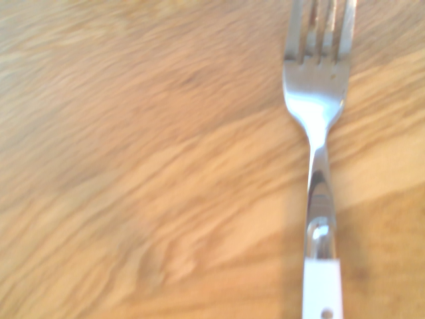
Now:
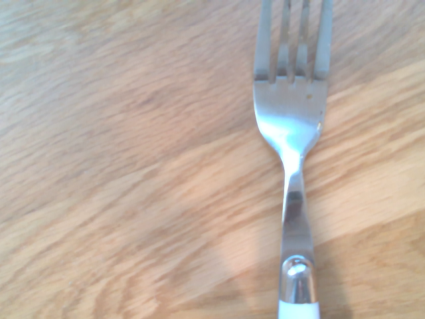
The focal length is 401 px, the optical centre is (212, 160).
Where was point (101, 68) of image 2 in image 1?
[146, 51]
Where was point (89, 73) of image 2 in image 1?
[134, 55]
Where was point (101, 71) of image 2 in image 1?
[146, 53]
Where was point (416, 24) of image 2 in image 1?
out of view
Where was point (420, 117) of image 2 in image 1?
out of view
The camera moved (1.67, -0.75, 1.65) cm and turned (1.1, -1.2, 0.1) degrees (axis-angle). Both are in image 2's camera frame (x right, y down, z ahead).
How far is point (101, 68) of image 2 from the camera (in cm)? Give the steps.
In image 1: (146, 51)
Lens distortion: small
Corrected for the turn = (146, 51) rotated by (-1.1, 1.2, -0.1) degrees = (155, 60)
Shift in x = 155 - 101 = 54 px
Pixels from centre = 155 - 212 = -57 px
Depth = (focal length · move right - pixels from centre · move ahead) / shift = (401 · 1.67 - (-57) · 1.65) / 54 = (669.67 - (-94.05)) / 54 = 763.72 / 54 = 14.1 cm
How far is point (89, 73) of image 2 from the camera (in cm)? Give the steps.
In image 1: (134, 55)
Lens distortion: small
Corrected for the turn = (134, 55) rotated by (-1.1, 1.2, -0.1) degrees = (143, 64)
Shift in x = 143 - 89 = 54 px
Pixels from centre = 143 - 212 = -69 px
Depth = (focal length · move right - pixels from centre · move ahead) / shift = (401 · 1.67 - (-69) · 1.65) / 54 = (669.67 - (-113.85)) / 54 = 783.52 / 54 = 14.5 cm
